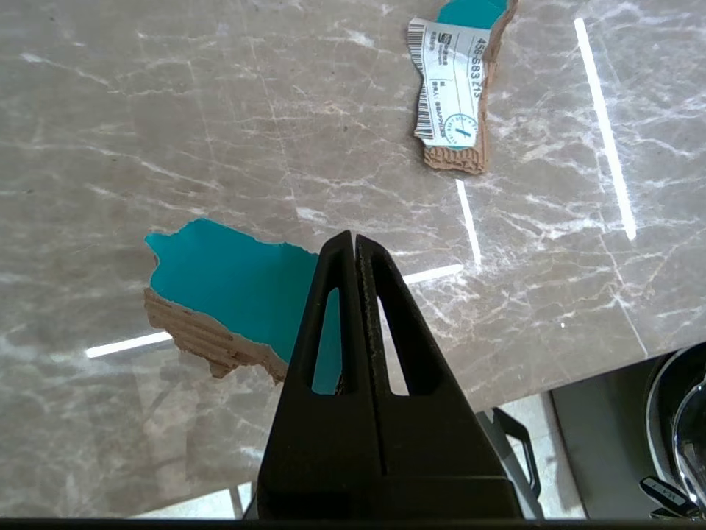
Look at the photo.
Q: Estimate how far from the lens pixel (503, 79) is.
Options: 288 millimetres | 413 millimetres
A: 288 millimetres
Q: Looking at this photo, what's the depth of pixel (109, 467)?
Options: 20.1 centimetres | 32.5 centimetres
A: 20.1 centimetres
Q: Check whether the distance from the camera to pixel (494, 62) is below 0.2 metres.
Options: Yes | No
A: No
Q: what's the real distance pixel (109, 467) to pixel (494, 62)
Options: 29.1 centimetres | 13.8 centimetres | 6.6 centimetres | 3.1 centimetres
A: 29.1 centimetres
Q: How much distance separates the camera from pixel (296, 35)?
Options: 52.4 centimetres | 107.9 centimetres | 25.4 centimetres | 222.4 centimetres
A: 25.4 centimetres
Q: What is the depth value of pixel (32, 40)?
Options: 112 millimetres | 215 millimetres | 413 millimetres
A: 215 millimetres
